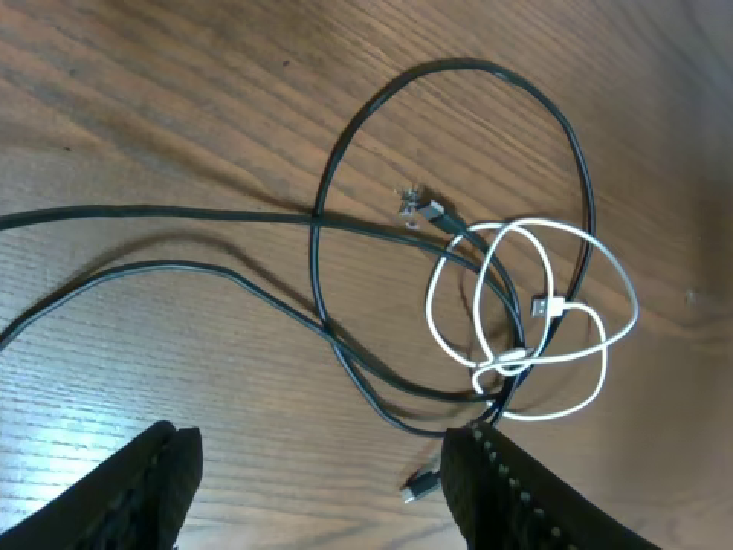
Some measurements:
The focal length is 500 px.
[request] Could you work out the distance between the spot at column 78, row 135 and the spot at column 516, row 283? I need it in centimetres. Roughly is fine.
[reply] That's roughly 28 cm.
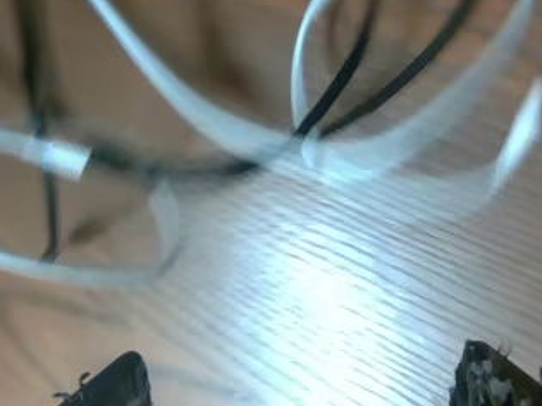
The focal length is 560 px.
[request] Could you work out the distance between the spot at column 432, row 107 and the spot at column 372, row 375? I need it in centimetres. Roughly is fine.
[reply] That's roughly 12 cm.
